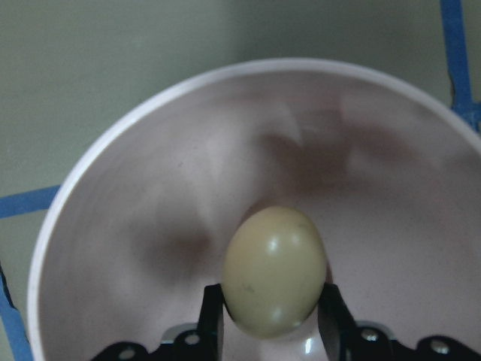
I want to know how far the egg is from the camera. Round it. 5 in
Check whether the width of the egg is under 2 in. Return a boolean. true
